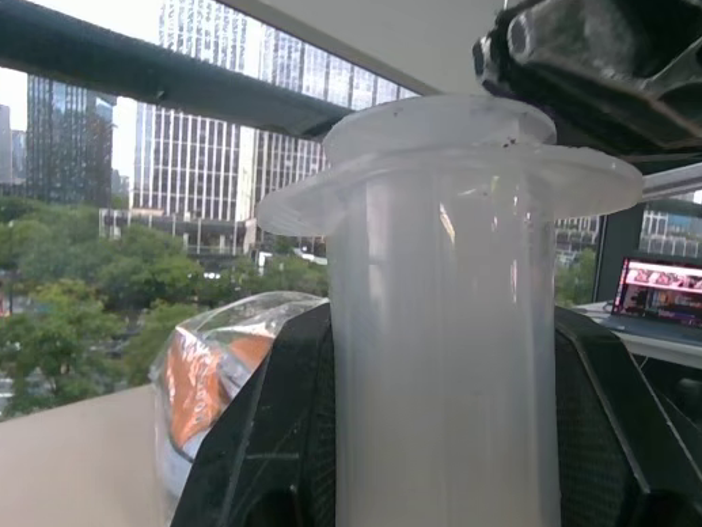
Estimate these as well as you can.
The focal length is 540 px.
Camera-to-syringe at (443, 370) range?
Roughly 7.3 cm
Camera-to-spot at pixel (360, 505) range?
Roughly 7.9 cm
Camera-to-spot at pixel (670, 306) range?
Roughly 110.9 cm
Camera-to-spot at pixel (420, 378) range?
Roughly 7.4 cm
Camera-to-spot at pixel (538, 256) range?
Roughly 7.7 cm
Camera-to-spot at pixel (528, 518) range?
Roughly 7.2 cm
